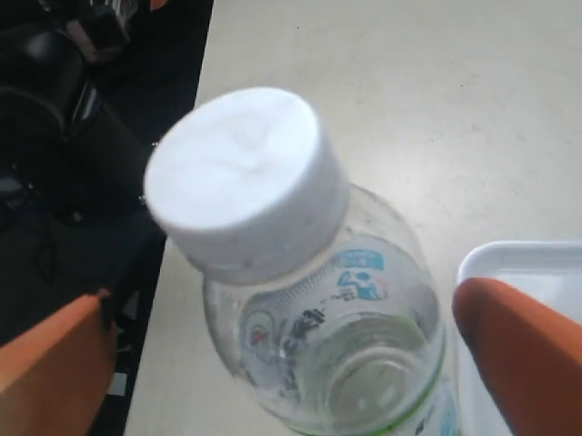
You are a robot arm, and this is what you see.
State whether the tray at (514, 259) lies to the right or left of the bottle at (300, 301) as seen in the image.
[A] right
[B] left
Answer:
A
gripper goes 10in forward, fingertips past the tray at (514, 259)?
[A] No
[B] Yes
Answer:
B
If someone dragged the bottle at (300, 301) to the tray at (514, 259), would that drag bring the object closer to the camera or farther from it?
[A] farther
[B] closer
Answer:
A
